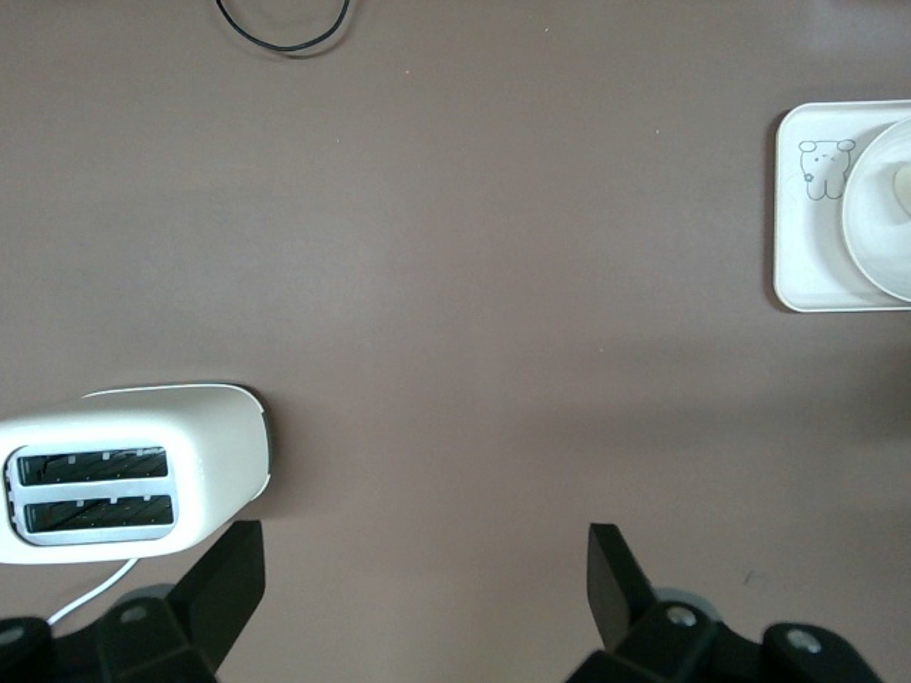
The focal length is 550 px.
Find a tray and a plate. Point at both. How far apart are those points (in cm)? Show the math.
Tray: pixel (812, 255), depth ≈ 59.5 cm
Plate: pixel (877, 214), depth ≈ 59.1 cm
Gap across the image ≈ 8.1 cm
Depth gap = 59.5 - 59.1 = 0.4 cm
Total distance = √(gap across the image² + depth gap²) = √(8.1² + 0.4²) = 8.1 cm
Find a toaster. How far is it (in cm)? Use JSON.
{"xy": [134, 477], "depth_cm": 49.1}
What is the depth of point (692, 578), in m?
0.626
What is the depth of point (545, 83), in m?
0.586
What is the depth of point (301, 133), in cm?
59.1
